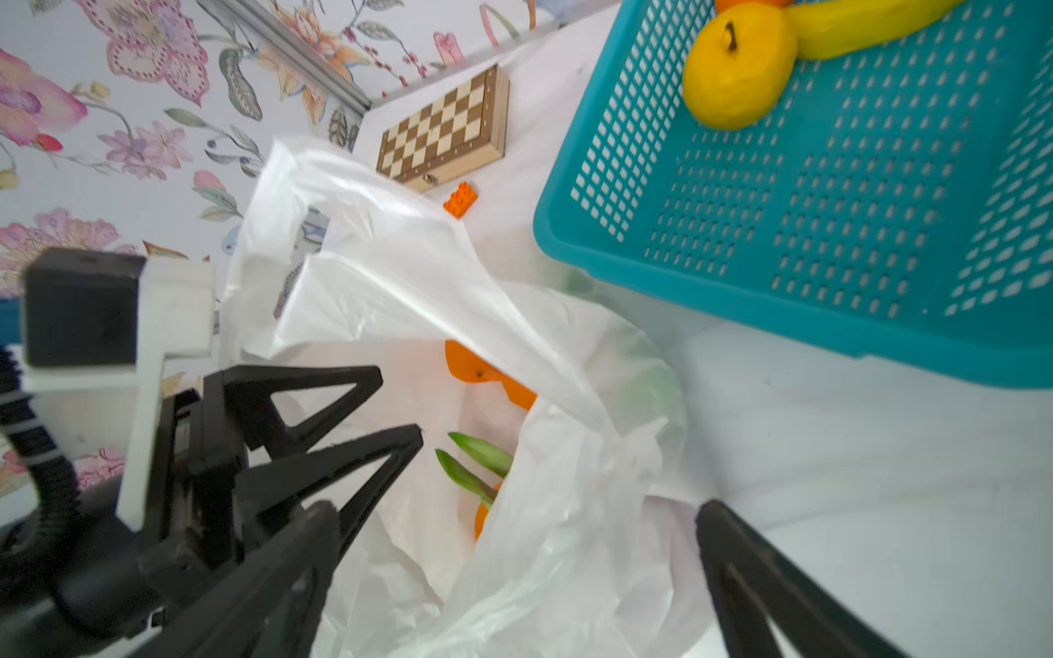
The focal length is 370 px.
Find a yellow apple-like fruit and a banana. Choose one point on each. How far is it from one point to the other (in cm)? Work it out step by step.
Yellow apple-like fruit: at (743, 53), depth ≈ 26.1 cm
Banana: at (839, 26), depth ≈ 26.3 cm
Offset in the image plane ≈ 7.3 cm
Depth offset = 26.3 − 26.1 = 0.2 cm
Straight-line distance = √(offset in the image plane² + depth offset²) = √(7.3² + 0.2²) = 7.3 cm
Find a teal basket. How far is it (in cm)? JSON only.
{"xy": [853, 227], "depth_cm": 25.1}
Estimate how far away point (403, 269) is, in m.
0.124
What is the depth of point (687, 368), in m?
0.289
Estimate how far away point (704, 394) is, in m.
0.277
